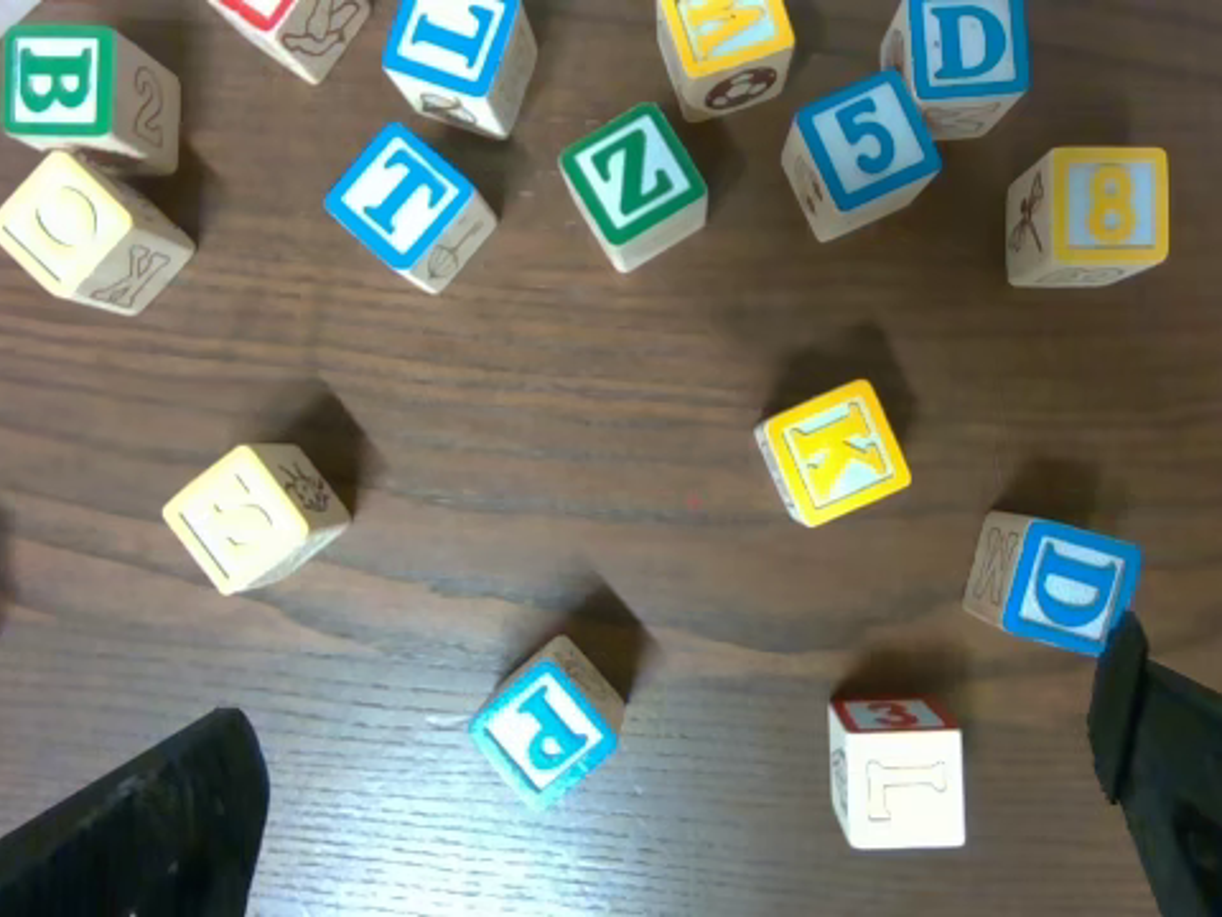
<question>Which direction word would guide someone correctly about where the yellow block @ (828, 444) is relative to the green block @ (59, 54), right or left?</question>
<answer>right</answer>
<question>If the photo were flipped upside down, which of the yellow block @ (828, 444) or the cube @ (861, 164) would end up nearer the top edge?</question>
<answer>the yellow block</answer>
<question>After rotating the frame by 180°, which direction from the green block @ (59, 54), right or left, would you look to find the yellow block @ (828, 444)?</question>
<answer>left</answer>
